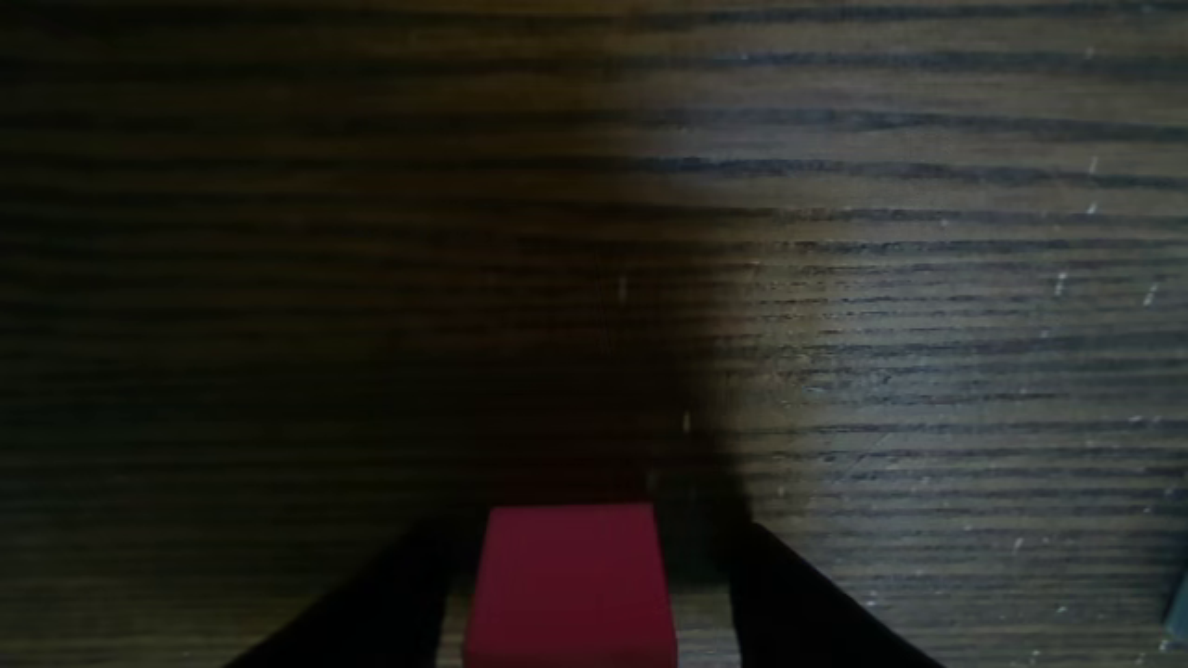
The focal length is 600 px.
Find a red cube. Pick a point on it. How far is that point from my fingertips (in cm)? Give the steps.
Where the fingertips would meet: pixel (583, 557), depth ≈ 9.7 cm
Red cube: pixel (570, 611), depth ≈ 7.5 cm
Forward = object depth - fingertip depth = 7.5 - 9.7 = -2.2 cm
Right of the fingertips ≈ -0.2 cm
Down from the fingertips ≈ -0.1 cm
Straight-line distance = sqrt(forward^2 + right^2 + down^2) = sqrt((-2.2)^2 + (-0.2)^2 + (-0.1)^2) = 2.2 cm
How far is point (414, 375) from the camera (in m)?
0.086
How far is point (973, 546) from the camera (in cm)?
9.8
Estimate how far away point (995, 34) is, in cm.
7.0
